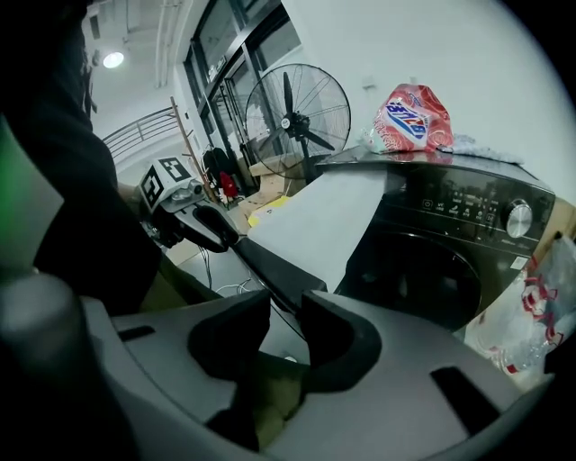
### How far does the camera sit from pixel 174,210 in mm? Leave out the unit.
173

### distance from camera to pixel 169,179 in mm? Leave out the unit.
162

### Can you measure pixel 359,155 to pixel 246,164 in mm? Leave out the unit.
2603

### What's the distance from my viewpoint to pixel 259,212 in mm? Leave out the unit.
935

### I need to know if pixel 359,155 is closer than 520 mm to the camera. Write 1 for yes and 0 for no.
1

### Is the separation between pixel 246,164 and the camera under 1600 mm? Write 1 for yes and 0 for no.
0

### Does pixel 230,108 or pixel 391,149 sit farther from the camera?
pixel 230,108

